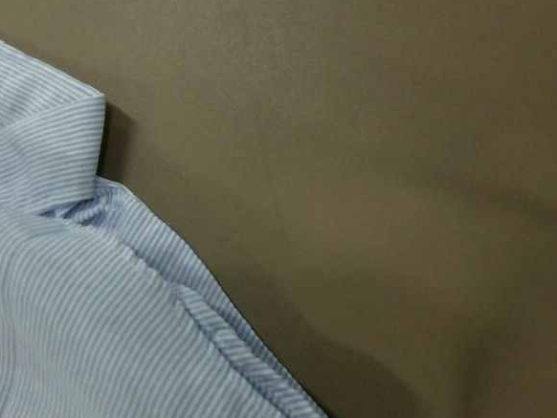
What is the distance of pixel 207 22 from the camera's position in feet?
0.63

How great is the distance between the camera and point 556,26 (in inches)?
5.92

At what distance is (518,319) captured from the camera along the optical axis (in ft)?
0.48

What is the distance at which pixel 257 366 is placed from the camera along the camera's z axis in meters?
0.16

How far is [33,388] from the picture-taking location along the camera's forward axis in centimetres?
17.7

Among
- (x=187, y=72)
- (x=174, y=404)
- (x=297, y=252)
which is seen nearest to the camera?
(x=174, y=404)

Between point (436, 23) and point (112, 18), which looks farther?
point (112, 18)

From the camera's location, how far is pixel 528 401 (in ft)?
0.47

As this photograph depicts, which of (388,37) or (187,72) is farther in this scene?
(187,72)

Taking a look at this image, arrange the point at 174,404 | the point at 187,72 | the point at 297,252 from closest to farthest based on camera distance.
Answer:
the point at 174,404 → the point at 297,252 → the point at 187,72

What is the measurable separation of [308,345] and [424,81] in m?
0.11

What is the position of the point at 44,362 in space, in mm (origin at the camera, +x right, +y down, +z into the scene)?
(-89, 58, 167)

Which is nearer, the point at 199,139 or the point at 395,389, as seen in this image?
the point at 395,389

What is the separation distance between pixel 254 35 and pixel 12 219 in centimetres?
12.2

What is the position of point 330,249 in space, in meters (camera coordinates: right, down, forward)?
(0.020, 0.015, 0.168)

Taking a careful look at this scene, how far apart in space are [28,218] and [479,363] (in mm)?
177

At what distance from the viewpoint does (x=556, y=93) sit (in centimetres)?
14.9

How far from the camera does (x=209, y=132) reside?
189 mm

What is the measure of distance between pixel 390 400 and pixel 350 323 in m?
0.03

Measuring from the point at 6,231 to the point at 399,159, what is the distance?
0.496 feet

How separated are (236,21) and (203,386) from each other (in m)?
0.15

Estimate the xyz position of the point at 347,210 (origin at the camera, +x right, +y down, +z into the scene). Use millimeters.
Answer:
(26, 1, 167)

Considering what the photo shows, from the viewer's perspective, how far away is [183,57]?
7.70 inches
